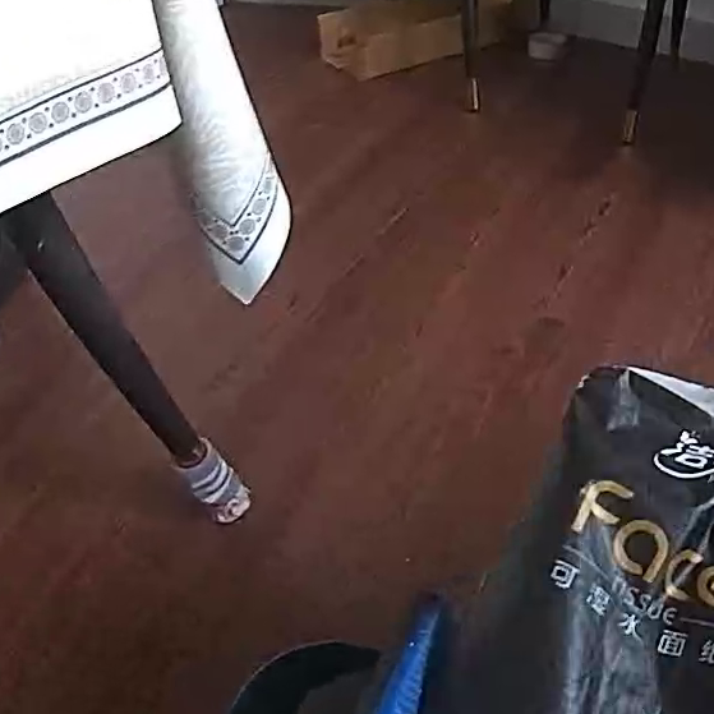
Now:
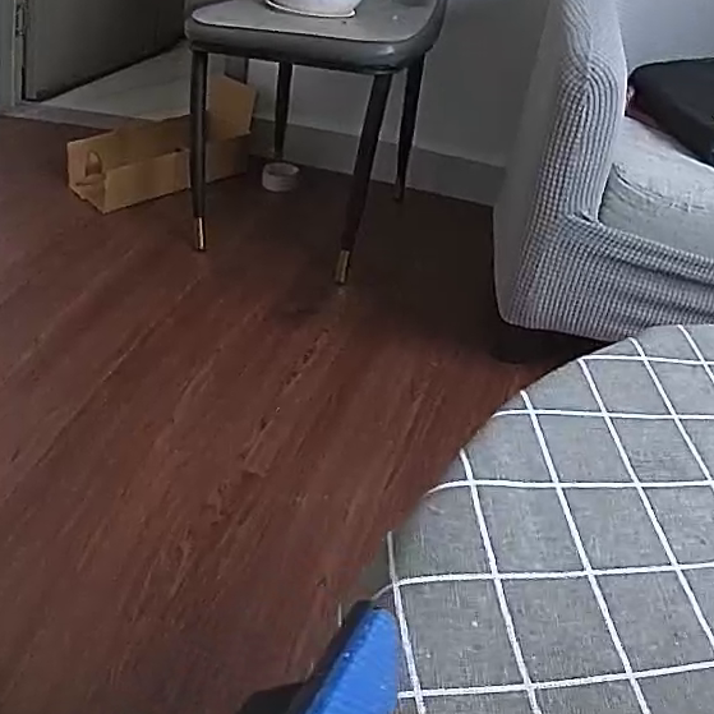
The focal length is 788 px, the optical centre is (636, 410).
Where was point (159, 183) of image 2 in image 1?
[417, 51]
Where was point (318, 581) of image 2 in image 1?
hidden
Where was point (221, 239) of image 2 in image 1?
[493, 103]
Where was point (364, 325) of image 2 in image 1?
[656, 183]
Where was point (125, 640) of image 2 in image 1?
[420, 484]
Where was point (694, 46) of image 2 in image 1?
out of view
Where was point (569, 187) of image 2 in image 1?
out of view
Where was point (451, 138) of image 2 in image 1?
out of view
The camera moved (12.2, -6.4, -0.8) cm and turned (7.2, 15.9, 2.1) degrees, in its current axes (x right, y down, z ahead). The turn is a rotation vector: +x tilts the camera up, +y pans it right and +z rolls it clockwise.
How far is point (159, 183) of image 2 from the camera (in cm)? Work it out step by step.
In image 1: (417, 51)
Lens distortion: too large to triangulate
Depth by eye ~ 134.8 cm
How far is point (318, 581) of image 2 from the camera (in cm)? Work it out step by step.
In image 1: hidden, so can't triangulate
Depth by eye ~ 81.6 cm
